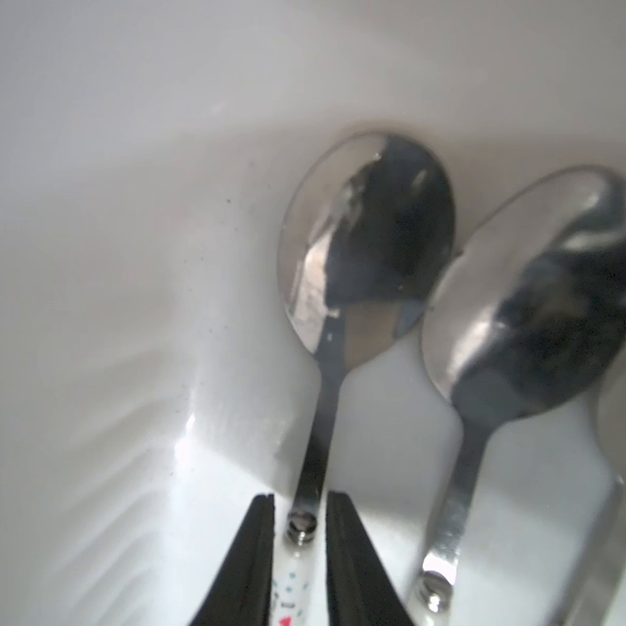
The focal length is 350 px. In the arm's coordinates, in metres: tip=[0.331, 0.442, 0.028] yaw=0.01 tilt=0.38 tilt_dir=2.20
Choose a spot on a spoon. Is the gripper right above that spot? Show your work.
Spoon: at (535, 298)
Spot straight below the gripper: (304, 503)
Gap right in the image ≈ 0.050 m
Gap up in the image ≈ 0.058 m
Image right, in the arm's axes = (cos(yaw), sin(yaw)) = (cos(0.01), sin(0.01)) = (1.000, 0.010)
Image up, in the arm's axes = (-sin(yaw), cos(yaw)) = (-0.010, 1.000)
Move = gap right × image right + gap up × image up = 0.050 × (1.000, 0.010) + 0.058 × (-0.010, 1.000) = (0.049, 0.059) m
New position = tip + move = (0.331, 0.442) + (0.049, 0.059) = (0.380, 0.501) m
Length of the move = √(0.049² + 0.059²) = 0.077 m
Lined up (within 0.02 m)? 0.077 ≥ 0.02, so no
